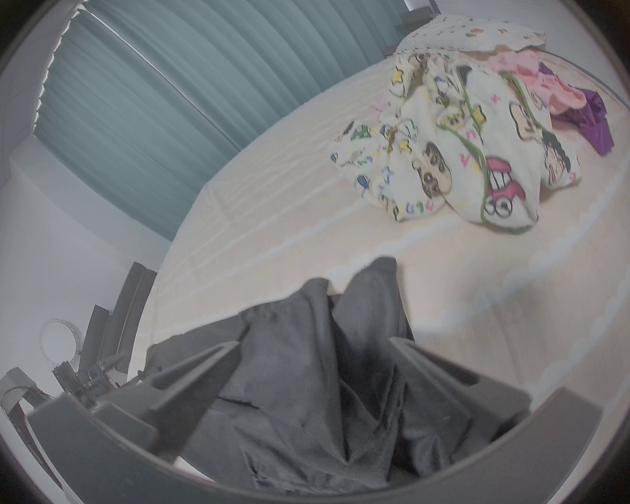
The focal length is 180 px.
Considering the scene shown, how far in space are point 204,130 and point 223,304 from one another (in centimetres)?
153.5

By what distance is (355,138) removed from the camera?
245 millimetres

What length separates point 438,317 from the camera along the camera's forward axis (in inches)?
4.47

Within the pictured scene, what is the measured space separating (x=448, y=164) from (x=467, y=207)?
0.039 meters

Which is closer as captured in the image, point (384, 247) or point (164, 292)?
point (384, 247)

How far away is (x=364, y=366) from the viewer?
11.2 centimetres

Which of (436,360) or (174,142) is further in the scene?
(174,142)

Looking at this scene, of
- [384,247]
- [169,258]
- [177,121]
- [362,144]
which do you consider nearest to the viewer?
[384,247]

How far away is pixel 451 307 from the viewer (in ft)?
0.365

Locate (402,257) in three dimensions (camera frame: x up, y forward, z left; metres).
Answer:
(-0.005, 0.153, -0.079)

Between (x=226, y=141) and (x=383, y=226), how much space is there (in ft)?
5.153

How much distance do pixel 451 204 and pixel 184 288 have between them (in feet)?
1.801

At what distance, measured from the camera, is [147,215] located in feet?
5.305

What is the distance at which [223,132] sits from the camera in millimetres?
1157

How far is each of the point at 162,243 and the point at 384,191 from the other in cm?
268.6

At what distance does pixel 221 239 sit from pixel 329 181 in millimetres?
286

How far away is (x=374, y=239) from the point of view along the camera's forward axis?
0.178m

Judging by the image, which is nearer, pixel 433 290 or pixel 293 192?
pixel 433 290

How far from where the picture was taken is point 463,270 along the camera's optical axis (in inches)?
4.64

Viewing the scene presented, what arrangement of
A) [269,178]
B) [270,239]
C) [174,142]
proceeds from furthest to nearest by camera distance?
1. [174,142]
2. [269,178]
3. [270,239]

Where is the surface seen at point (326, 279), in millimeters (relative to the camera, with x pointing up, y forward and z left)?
(-28, 184, -12)

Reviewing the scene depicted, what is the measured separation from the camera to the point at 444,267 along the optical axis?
127 mm

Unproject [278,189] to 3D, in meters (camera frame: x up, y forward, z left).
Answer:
(0.131, 0.357, 0.075)
